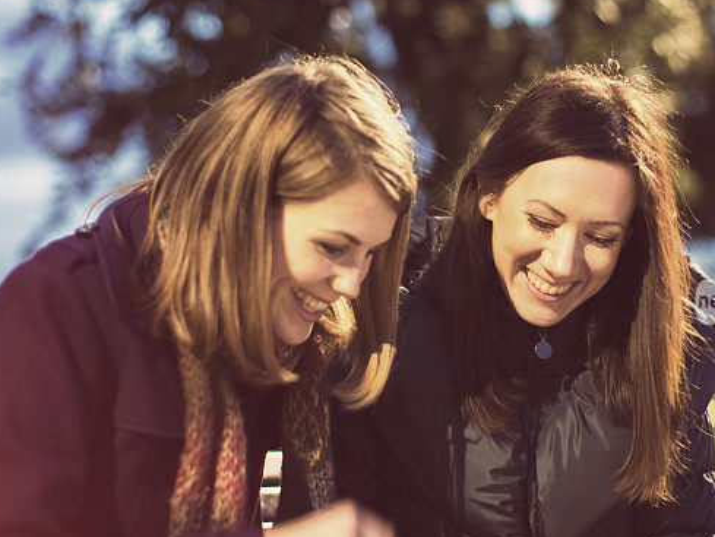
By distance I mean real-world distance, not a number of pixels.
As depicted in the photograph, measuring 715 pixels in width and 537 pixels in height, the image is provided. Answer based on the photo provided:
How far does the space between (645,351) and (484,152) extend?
0.61 metres

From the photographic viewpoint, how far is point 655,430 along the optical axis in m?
2.70

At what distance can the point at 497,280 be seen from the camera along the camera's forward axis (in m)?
2.97

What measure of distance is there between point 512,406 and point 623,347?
30 centimetres

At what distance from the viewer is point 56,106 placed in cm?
725

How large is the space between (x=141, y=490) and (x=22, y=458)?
0.25 m

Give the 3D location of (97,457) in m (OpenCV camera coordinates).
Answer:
(-0.42, 0.31, 2.05)

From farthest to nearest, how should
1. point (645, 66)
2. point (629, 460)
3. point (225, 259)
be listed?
point (645, 66)
point (629, 460)
point (225, 259)

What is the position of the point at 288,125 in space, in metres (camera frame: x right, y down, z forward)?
(-0.12, -0.24, 2.14)

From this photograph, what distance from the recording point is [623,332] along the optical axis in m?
2.90

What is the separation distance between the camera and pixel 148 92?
279 inches

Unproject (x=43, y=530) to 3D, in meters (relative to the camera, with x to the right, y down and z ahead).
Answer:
(-0.47, 0.39, 1.87)

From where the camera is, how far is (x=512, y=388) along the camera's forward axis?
2.84m

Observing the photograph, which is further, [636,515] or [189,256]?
[636,515]

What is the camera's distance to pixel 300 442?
249 cm

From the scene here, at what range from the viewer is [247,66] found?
6456mm

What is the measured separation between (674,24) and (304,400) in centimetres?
523

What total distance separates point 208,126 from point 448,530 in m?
1.13

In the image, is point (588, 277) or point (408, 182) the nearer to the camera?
point (408, 182)

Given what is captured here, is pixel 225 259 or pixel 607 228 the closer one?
pixel 225 259

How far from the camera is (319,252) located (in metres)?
2.18

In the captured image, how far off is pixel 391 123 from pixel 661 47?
16.3 feet

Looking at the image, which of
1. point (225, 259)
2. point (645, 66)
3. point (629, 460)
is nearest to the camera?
point (225, 259)
